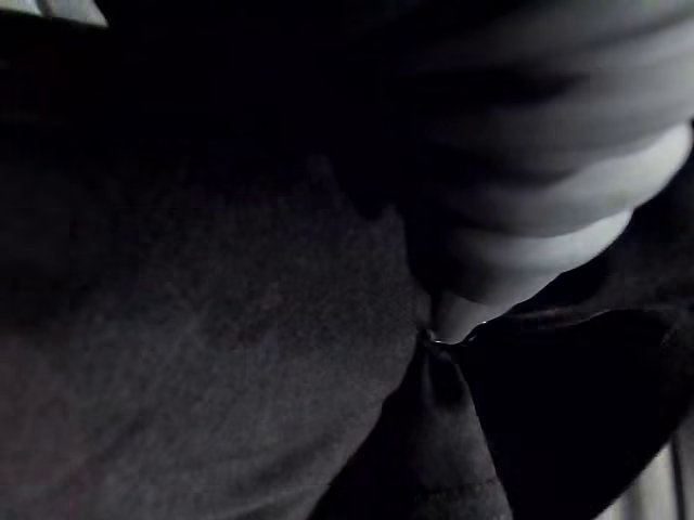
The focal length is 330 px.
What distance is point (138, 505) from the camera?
0.068m

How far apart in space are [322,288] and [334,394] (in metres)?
0.025

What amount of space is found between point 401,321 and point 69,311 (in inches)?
3.10

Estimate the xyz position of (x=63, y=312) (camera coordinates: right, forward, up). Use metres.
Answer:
(-0.070, 0.078, -0.010)

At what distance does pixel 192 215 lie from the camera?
0.064m

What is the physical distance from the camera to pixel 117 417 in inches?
3.20

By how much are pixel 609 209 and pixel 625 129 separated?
1.3 cm

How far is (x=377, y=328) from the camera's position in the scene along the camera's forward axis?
0.069 m

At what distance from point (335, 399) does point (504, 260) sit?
0.152 ft

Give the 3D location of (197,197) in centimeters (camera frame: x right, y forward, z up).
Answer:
(-3.0, 6.3, 1.4)

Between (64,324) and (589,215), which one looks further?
(64,324)

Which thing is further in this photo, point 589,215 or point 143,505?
point 143,505

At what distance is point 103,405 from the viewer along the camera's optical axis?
80 mm

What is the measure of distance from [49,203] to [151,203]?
1.4 cm

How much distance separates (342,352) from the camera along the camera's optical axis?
0.070 m

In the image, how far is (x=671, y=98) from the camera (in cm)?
4.5

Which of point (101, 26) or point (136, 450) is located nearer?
point (101, 26)

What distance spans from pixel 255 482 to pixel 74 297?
0.061 meters

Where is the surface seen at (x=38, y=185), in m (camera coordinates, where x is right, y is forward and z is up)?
(-0.044, 0.045, 0.012)

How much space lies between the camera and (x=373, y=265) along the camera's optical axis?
6.6cm

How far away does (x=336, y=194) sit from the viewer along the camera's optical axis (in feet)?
0.213
